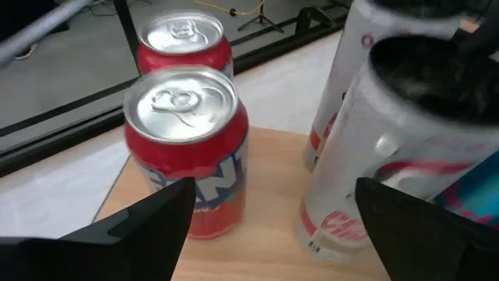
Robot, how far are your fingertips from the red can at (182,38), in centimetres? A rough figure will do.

11

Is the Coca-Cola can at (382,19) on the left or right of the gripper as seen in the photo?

right

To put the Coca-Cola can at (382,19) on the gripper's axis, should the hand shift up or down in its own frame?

up

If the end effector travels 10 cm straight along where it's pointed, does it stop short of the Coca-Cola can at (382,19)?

no

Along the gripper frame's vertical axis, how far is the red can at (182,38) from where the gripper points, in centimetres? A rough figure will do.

6 up

